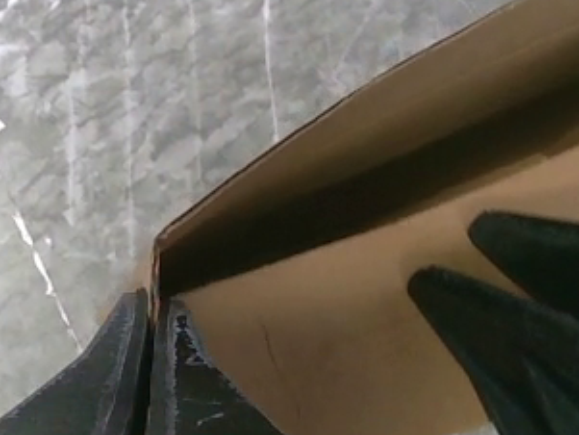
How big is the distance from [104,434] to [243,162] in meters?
0.311

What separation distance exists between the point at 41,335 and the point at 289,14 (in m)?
0.211

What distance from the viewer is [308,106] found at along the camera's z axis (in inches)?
15.78

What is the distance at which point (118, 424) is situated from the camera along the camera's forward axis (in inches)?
3.24

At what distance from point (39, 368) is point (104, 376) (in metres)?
0.267

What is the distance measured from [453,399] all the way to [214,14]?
0.253 m

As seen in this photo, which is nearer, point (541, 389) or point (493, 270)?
point (541, 389)

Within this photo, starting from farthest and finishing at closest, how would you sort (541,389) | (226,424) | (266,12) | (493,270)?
1. (266,12)
2. (493,270)
3. (541,389)
4. (226,424)

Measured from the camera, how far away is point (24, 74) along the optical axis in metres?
0.360

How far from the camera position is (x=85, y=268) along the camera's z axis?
0.356m

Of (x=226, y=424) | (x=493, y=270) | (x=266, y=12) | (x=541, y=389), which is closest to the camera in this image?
(x=226, y=424)

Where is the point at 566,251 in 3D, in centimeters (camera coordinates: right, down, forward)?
(6.8, 0.8, 19.7)

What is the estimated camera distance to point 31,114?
35.9 centimetres

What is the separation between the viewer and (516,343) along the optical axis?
182 mm

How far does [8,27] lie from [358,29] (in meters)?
0.185

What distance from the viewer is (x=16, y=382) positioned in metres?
0.339

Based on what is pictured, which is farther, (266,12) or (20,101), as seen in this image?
(266,12)

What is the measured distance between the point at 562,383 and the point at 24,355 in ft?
0.825

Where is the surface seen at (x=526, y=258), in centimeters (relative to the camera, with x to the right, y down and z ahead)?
(6.2, 1.1, 20.8)

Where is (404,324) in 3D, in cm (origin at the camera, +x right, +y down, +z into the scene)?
(3.1, 3.0, 21.4)

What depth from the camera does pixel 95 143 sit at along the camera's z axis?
0.366m

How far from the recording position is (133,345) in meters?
0.110
